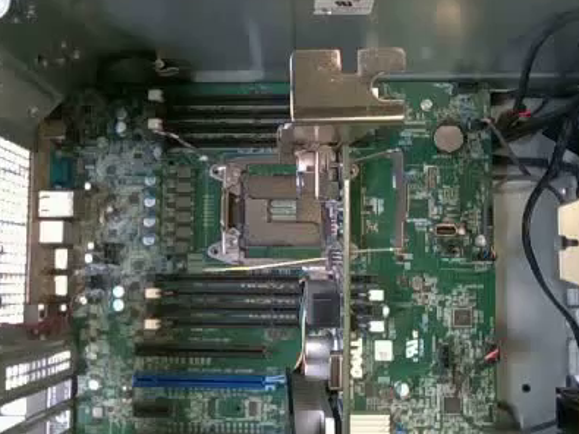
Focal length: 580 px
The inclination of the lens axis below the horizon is 82°.
